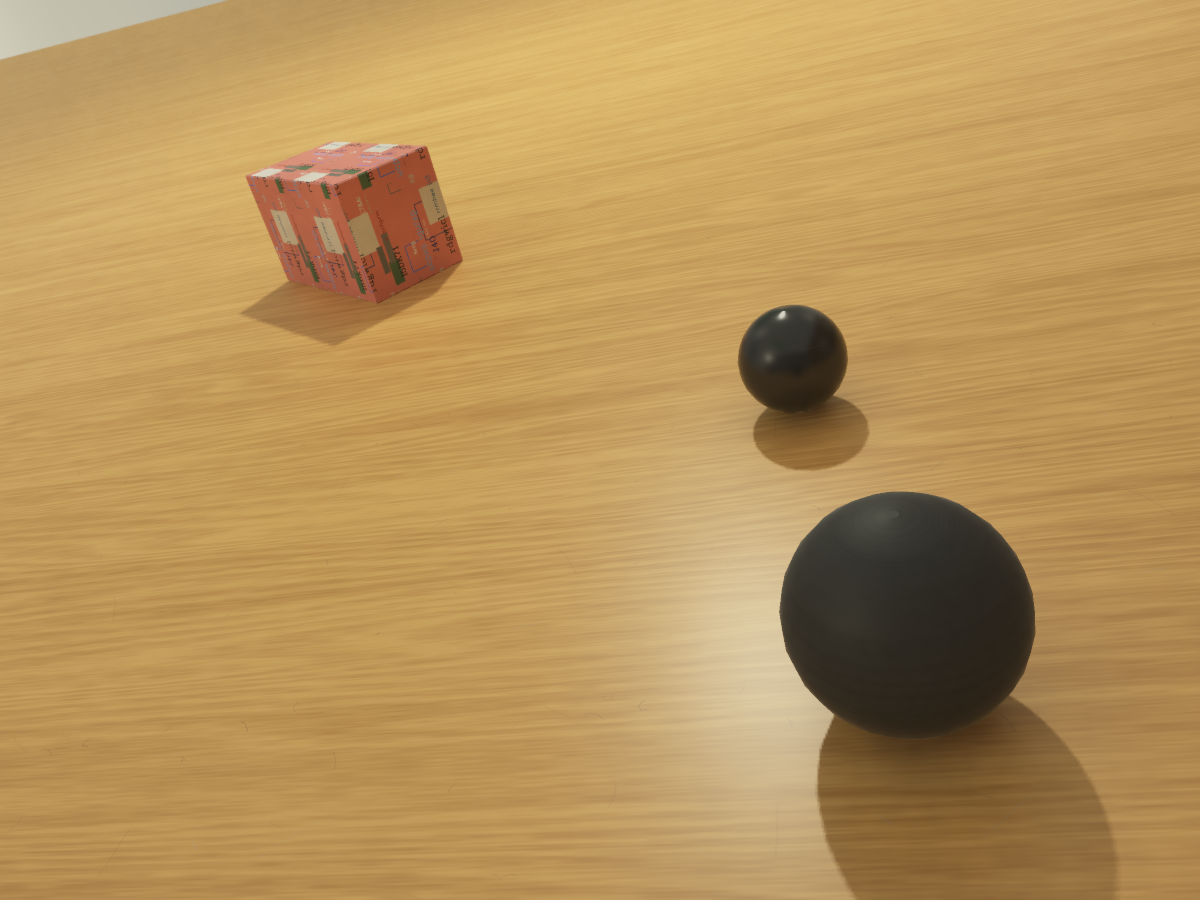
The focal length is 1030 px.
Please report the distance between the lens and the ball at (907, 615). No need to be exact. Depth: 21 cm.
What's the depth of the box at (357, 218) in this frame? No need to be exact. Estimated at 58 cm.
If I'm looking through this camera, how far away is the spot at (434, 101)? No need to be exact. I'd estimate 114 cm.
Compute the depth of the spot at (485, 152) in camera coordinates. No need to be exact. About 87 cm.
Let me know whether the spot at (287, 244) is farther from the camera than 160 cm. Nope
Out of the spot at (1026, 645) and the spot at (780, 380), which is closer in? It's the spot at (1026, 645).
